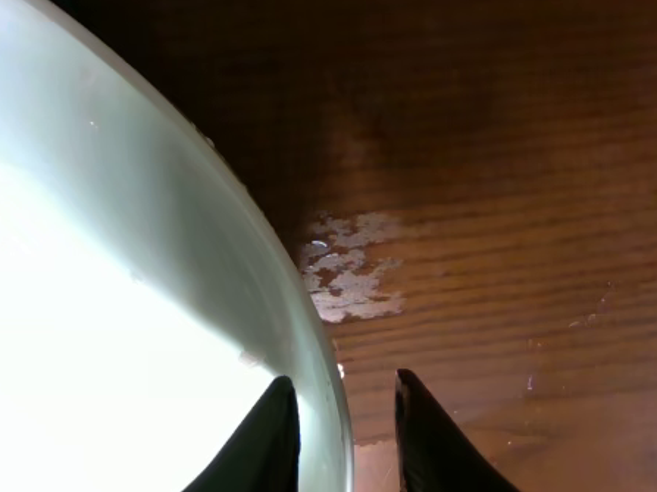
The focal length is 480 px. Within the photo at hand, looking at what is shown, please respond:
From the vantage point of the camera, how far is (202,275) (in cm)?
11.6

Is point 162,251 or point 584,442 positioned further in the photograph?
point 584,442

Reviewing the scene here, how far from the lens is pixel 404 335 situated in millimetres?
140

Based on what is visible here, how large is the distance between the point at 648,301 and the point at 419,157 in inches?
3.45

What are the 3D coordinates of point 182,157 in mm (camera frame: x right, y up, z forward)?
(-32, 20, 106)

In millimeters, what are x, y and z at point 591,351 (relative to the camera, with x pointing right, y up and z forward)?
(83, -33, 149)

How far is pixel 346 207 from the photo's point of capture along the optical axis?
122 mm

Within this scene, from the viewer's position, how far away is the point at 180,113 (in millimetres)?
108

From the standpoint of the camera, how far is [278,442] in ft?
0.235

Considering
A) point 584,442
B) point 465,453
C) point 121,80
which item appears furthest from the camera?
point 584,442

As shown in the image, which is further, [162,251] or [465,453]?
[162,251]

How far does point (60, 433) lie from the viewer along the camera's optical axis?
135 mm

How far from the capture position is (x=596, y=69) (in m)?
0.113

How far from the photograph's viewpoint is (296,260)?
12.8 centimetres

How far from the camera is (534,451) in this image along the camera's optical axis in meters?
0.166

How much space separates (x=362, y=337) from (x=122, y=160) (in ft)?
0.260

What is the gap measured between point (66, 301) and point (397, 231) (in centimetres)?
8.6

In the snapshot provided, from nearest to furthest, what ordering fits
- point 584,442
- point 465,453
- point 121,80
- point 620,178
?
point 465,453
point 121,80
point 620,178
point 584,442

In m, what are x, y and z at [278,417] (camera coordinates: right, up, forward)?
(-0.008, -0.027, 0.075)

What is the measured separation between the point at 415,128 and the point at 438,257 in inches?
1.43

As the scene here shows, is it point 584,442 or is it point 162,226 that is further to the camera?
point 584,442
